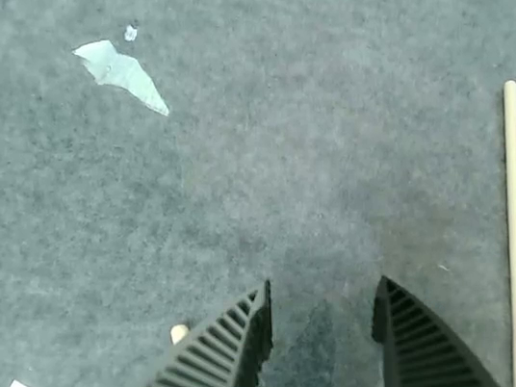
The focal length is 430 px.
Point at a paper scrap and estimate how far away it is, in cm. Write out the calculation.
Location: (120, 71)
Edge pixels: (79, 46), (166, 104)
Apparent size = √((166 − 79)² + (104 − 46)²) = 105 px
Real size ≈ 4.0 cm
Depth = focal length × real size ÷ apparent size = 430 × 4.0 ÷ 105 = 16.4 cm
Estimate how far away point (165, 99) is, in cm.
17.1
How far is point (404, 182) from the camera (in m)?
0.182
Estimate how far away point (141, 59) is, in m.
0.173
